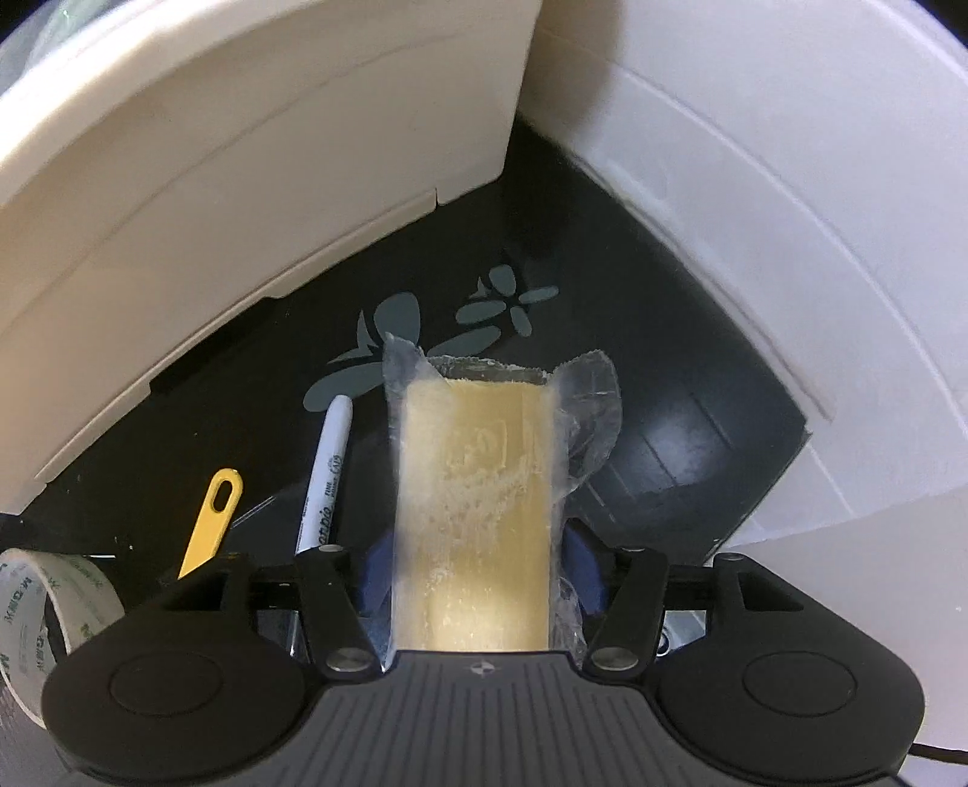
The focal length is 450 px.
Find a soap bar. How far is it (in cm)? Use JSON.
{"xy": [472, 542], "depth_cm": 11.9}
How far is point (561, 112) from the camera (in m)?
0.197
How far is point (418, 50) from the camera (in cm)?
13.4
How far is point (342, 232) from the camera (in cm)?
19.3
